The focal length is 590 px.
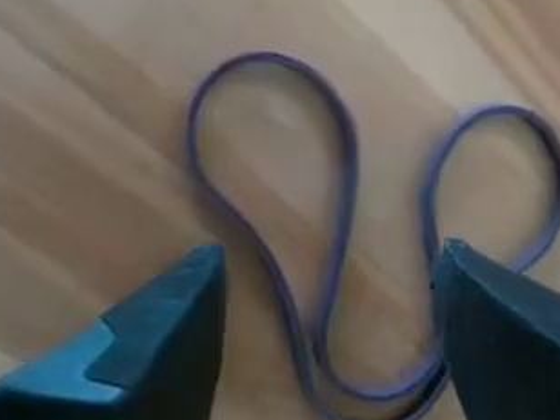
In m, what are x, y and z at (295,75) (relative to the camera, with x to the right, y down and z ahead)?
(0.003, -0.026, 0.111)

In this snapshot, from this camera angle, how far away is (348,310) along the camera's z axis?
12.1 centimetres

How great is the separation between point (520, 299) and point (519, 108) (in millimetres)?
57

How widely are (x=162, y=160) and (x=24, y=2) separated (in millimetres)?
36

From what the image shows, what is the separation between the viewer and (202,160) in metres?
0.11

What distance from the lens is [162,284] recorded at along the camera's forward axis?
84mm

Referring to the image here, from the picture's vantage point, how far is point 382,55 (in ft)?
0.38

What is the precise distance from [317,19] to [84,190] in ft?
0.18

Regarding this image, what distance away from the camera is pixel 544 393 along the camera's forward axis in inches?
2.78

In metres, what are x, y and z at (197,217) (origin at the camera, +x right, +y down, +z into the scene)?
(-0.015, 0.001, 0.111)

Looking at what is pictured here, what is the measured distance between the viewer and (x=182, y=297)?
0.08 meters

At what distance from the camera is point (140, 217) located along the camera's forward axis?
10.8 centimetres

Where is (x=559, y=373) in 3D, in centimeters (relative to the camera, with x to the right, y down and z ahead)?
(3.1, 1.8, 6.7)

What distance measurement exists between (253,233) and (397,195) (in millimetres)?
30

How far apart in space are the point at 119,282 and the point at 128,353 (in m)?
0.05

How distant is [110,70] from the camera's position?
103mm

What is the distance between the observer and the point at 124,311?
75 mm

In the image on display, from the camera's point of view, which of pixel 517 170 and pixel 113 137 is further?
pixel 517 170

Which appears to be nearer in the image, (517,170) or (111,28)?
(111,28)

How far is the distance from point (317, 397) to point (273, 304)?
0.02 m
